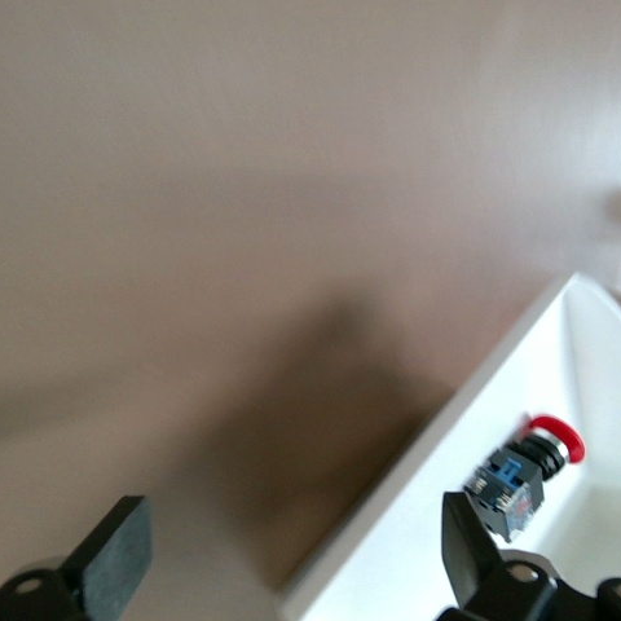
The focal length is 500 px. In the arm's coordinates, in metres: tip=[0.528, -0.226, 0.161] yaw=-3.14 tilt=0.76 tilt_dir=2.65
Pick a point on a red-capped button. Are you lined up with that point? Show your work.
Red-capped button: at (549, 423)
Going straight down, the gripper lands at: (118, 336)
Offset right in the image ≈ 0.272 m
Offset up in the image ≈ -0.119 m
Image right, in the arm's axes = (cos(yaw), sin(yaw)) = (cos(-3.14), sin(-3.14)) = (-1.000, -0.002)
Image up, in the arm's axes = (-sin(yaw), cos(yaw)) = (0.002, -1.000)
Move = offset right · image right + offset up · image up = 0.272 · (-1.000, -0.002) + (-0.119) · (0.002, -1.000) = (-0.272, 0.118) m
Target = tip + move = (0.528, -0.226) + (-0.272, 0.118) = (0.256, -0.108) m
Distance to move = √((-0.272)² + 0.118²) = 0.296 m
Lined up (within 0.02 m)? 0.296 ≥ 0.02, so no
